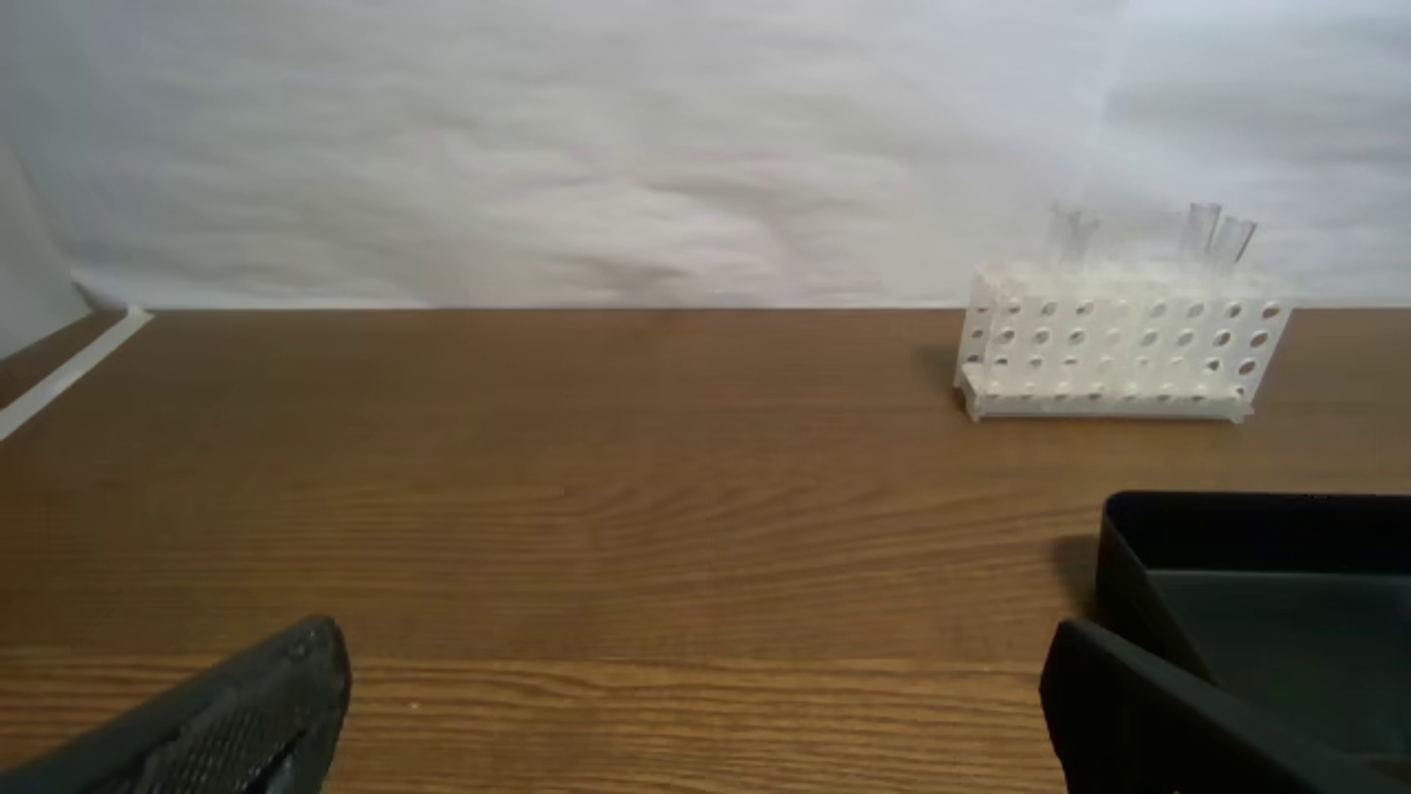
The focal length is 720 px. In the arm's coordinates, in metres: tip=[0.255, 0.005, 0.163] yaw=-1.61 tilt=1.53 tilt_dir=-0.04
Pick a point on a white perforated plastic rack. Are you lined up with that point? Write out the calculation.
White perforated plastic rack: pixel (1099, 338)
Going straight down, the gripper lands: below the image
Error right in the image ≈ 0.228 m
Error up in the image ≈ 0.350 m
Image right, in the arm's axes = (cos(yaw), sin(yaw)) = (cos(-1.61), sin(-1.61)) = (-0.039, -0.999)
Image up, in the arm's axes = (-sin(yaw), cos(yaw)) = (0.999, -0.039)
Move = error right * image right + error up * image up = 0.228 * (-0.039, -0.999) + 0.350 * (0.999, -0.039) = (0.341, -0.241) m
Goal = tip + move = (0.255, 0.005) + (0.341, -0.241) = (0.596, -0.236) m
Length of the move = sqrt(0.341^2 + (-0.241)^2) = 0.418 m
Lined up (within 0.02 m)? 0.418 >= 0.02, so no
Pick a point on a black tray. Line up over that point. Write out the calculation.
Black tray: pixel (1251, 581)
Going straight down, the gripper lands: below the image
Error right in the image ≈ 0.253 m
Error up in the image ≈ 0.203 m
Image right, in the arm's axes = (cos(yaw), sin(yaw)) = (cos(-1.61), sin(-1.61)) = (-0.039, -0.999)
Image up, in the arm's axes = (-sin(yaw), cos(yaw)) = (0.999, -0.039)
Move = error right * image right + error up * image up = 0.253 * (-0.039, -0.999) + 0.203 * (0.999, -0.039) = (0.193, -0.261) m
Goal = tip + move = (0.255, 0.005) + (0.193, -0.261) = (0.448, -0.256) m
Length of the move = sqrt(0.193^2 + (-0.261)^2) = 0.325 m
Lined up before the move (within 0.02 m)? 0.325 >= 0.02, so no
